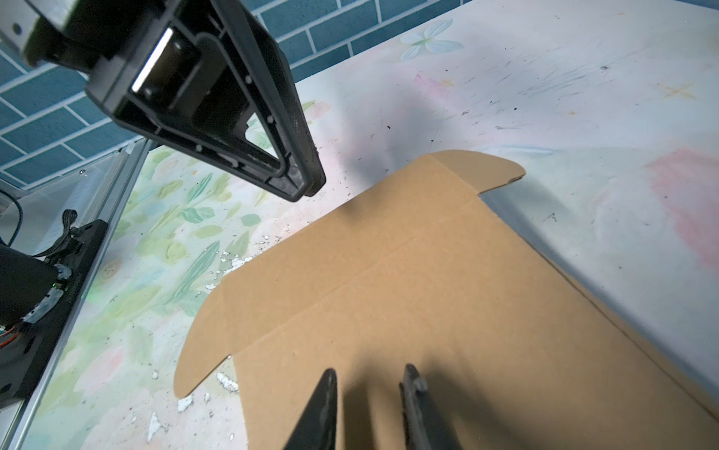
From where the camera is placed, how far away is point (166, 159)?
409mm

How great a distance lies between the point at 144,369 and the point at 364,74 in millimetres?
410

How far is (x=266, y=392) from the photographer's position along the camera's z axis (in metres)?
0.118

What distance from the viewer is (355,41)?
456 millimetres

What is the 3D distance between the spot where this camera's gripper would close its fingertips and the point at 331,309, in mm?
41

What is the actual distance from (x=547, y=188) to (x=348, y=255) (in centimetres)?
16.4

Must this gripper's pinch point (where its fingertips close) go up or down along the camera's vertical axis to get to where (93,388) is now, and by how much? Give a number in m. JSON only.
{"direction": "down", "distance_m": 0.069}

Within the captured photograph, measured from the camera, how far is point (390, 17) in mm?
443

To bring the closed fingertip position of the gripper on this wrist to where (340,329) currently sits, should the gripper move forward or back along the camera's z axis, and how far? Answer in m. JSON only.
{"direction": "forward", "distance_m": 0.028}

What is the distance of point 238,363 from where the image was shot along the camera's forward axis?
0.128m

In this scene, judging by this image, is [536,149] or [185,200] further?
[185,200]

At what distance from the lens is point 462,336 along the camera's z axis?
0.358 feet

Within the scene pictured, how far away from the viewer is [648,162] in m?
0.184

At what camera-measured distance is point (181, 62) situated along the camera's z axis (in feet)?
0.325

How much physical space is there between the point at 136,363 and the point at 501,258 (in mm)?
286

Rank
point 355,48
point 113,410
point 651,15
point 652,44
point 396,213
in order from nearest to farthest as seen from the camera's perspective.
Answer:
point 396,213, point 113,410, point 652,44, point 651,15, point 355,48

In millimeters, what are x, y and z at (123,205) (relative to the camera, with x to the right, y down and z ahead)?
(-347, -38, 364)

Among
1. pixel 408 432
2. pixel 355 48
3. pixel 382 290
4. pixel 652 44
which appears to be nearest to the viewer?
pixel 408 432

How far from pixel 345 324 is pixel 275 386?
0.136 ft

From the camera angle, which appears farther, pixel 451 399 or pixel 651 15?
pixel 651 15

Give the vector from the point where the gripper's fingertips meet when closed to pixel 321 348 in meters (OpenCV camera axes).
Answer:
(-0.021, 0.001, 0.027)

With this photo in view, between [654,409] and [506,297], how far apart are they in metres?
0.055

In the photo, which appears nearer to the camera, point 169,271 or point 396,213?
point 396,213

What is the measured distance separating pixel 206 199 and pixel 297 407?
11.17 inches

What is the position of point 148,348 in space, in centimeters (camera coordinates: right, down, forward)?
(-18.4, 9.1, 21.5)

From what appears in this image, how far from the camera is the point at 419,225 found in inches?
5.56

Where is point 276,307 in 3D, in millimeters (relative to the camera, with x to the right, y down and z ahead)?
(-49, 39, 144)
